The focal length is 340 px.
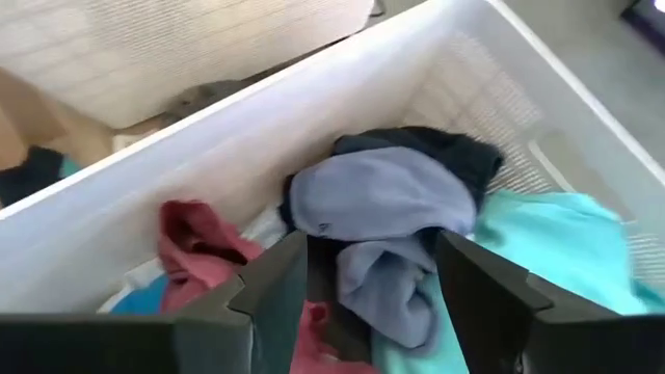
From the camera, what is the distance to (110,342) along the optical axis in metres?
0.035

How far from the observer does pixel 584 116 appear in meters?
0.215

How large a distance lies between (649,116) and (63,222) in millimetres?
2548

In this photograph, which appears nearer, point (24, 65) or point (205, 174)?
point (205, 174)

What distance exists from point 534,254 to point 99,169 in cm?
23.8

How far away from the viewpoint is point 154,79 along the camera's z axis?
317 mm

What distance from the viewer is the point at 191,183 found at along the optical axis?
18.8 cm

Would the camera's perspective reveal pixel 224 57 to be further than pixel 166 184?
Yes

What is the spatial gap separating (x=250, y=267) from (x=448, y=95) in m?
0.247

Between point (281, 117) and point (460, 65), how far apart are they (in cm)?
14.7

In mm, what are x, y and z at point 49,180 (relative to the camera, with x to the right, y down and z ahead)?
(-262, -8, 305)

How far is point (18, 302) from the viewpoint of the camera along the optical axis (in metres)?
0.171

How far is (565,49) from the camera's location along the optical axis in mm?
1873

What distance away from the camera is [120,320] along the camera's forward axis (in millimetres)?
35

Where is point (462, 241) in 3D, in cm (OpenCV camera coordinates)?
(3.6, 1.5, 9.5)

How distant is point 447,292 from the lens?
3.77 inches

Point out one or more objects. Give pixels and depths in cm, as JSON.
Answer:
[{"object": "grey-blue garment", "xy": [379, 203], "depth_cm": 21.0}]

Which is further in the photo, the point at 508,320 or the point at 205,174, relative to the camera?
the point at 205,174
